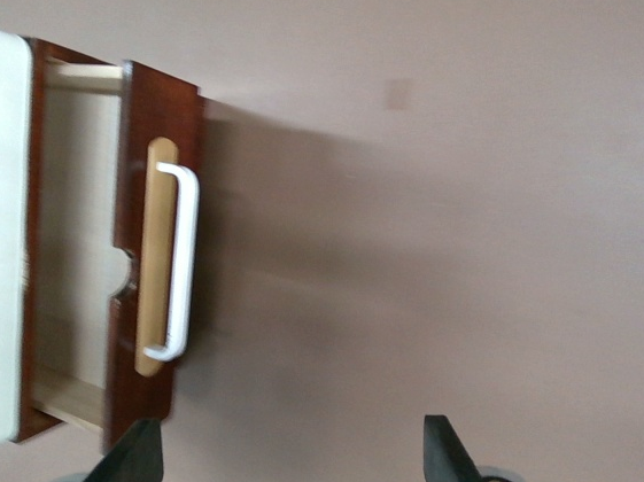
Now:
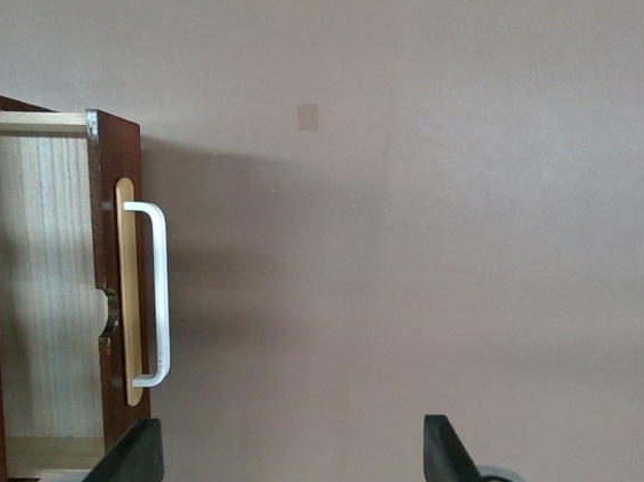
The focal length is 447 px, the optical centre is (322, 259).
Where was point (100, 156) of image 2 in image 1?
[130, 110]
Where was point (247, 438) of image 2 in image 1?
[282, 450]
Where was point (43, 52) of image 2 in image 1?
[162, 23]
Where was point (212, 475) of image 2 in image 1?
[244, 476]
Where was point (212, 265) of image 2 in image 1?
[275, 252]
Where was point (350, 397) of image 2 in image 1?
[400, 440]
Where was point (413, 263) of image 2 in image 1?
[508, 292]
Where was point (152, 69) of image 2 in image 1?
[247, 37]
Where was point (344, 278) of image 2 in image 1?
[415, 293]
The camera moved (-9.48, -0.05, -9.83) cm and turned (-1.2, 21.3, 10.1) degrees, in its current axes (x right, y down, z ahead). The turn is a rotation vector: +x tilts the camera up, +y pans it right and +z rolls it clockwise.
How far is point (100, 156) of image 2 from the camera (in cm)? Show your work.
Same point in image 1: (130, 110)
Lens distortion: small
Corrected for the turn = (130, 110) rotated by (1.2, -21.3, -10.1) degrees = (-156, 117)
Parallax in x = -156 − 100 = -256 px
Pixels from centre = -156 − 322 = -478 px
Depth = (focal length × move right − pixels from centre × move ahead) / parallax = (447 × (-9.48) − (-478) × (-9.83)) / (-256) = (-4237.56 − 4698.74) / (-256) = -8936.3 / (-256) = 34.9 cm
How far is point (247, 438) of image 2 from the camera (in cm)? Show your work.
Same point in image 1: (282, 450)
Lens distortion: small
Corrected for the turn = (282, 450) rotated by (1.2, -21.3, -10.1) degrees = (141, 476)
Parallax in x = 141 − 247 = -106 px
Pixels from centre = 141 − 322 = -181 px
Depth = (focal length × move right − pixels from centre × move ahead) / parallax = (447 × (-9.48) − (-181) × (-9.83)) / (-106) = (-4237.56 − 1779.23) / (-106) = -6016.79 / (-106) = 56.8 cm
